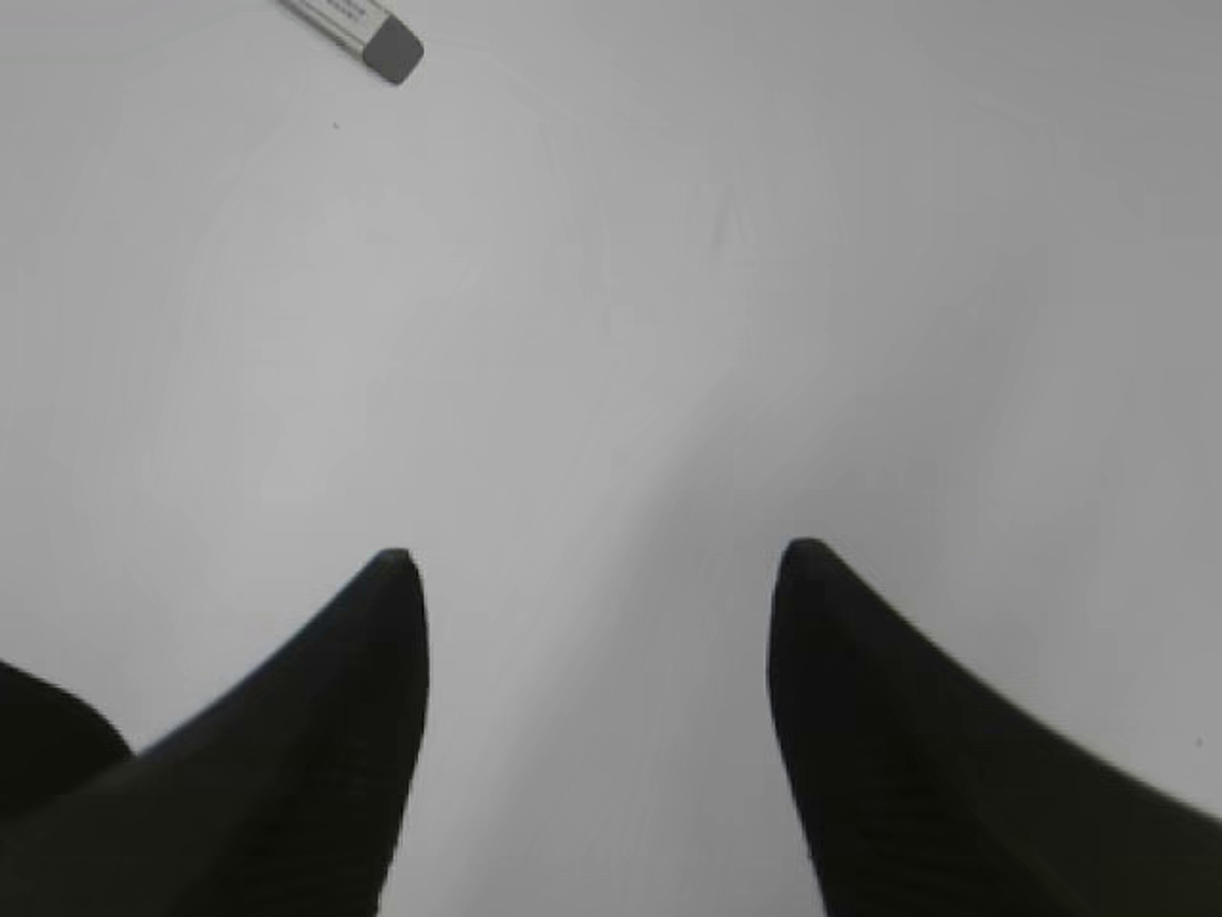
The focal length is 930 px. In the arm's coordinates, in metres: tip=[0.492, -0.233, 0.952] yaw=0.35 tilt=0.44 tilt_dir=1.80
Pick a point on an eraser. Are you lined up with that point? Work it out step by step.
Eraser: pixel (367, 29)
Going straight down, the gripper lands at: (562, 510)
Gap right in the picture ~ -0.058 m
Gap up in the picture ~ 0.145 m
Picture right, in the arm's axes = (cos(yaw), sin(yaw)) = (cos(0.35), sin(0.35)) = (0.939, 0.343)
Picture up, in the arm's axes = (-sin(yaw), cos(yaw)) = (-0.343, 0.939)
Move = gap right * picture right + gap up * picture up = -0.058 * (0.939, 0.343) + 0.145 * (-0.343, 0.939) = (-0.104, 0.116) m
New position = tip + move = (0.492, -0.233) + (-0.104, 0.116) = (0.388, -0.117) m
Distance to move = sqrt((-0.104)**2 + 0.116**2) = 0.156 m
Lined up (within 0.02 m)? 0.156 >= 0.02, so no
